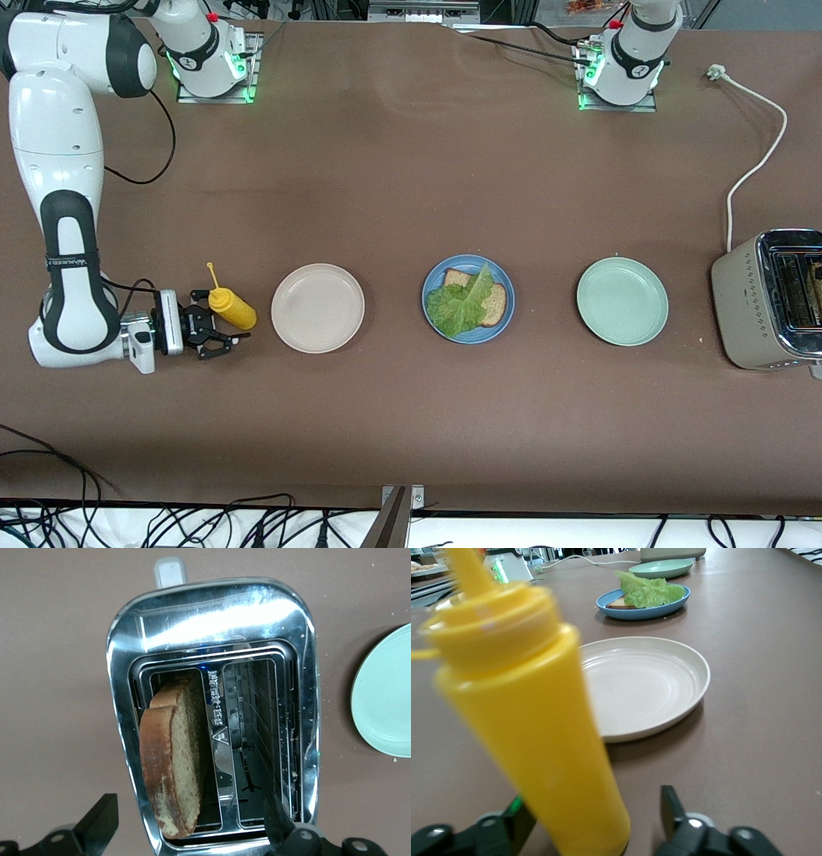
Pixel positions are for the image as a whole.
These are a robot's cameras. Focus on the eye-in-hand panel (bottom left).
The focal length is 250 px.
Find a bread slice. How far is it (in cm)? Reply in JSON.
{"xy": [176, 753], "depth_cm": 15.9}
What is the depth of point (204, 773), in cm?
23.0
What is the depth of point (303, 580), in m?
0.326
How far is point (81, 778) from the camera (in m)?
0.399
